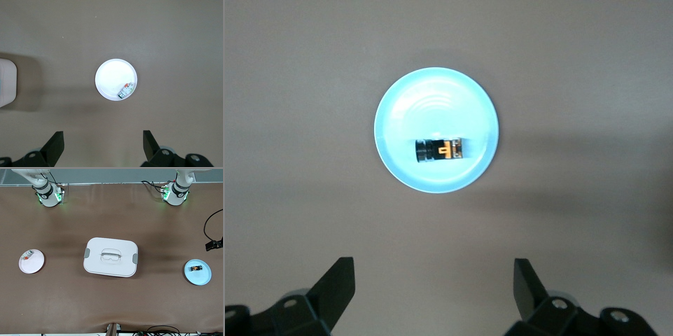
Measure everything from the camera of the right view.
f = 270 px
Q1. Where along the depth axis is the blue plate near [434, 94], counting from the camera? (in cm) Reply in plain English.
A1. Seen from the camera, the blue plate near [434, 94] lies at a depth of 40.1 centimeters.

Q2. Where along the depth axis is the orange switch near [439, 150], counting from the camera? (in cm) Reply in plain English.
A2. Seen from the camera, the orange switch near [439, 150] lies at a depth of 38.9 centimeters.

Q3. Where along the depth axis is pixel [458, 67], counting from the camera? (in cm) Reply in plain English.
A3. Seen from the camera, pixel [458, 67] lies at a depth of 40.0 centimeters.

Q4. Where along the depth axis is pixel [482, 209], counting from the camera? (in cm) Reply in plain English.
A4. Seen from the camera, pixel [482, 209] lies at a depth of 43.9 centimeters.

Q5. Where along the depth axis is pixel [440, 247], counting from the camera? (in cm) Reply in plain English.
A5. Seen from the camera, pixel [440, 247] lies at a depth of 45.7 centimeters.

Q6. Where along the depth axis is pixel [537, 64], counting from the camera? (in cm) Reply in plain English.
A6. Seen from the camera, pixel [537, 64] lies at a depth of 39.0 centimeters.

